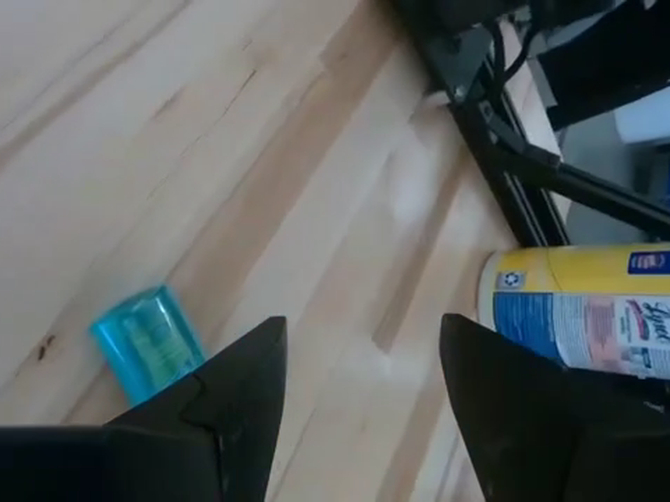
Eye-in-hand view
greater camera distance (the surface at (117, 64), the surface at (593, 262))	surface at (593, 262)
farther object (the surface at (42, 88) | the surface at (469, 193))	surface at (469, 193)
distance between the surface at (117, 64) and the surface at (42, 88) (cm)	3
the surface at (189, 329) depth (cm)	20
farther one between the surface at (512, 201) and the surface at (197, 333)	surface at (512, 201)
